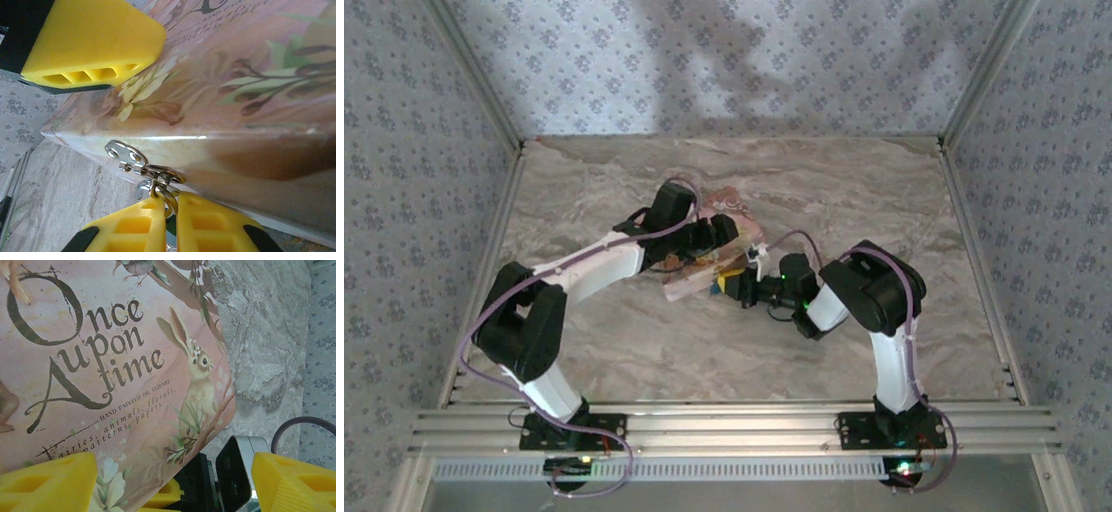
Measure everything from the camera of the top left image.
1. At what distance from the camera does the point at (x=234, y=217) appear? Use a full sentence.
Relative to the camera, the point at (x=234, y=217) sits at a depth of 68mm.
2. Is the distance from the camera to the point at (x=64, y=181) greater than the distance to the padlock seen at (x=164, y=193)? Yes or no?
yes
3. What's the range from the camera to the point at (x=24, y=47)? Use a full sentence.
In camera coordinates, the point at (x=24, y=47) has a depth of 90mm.
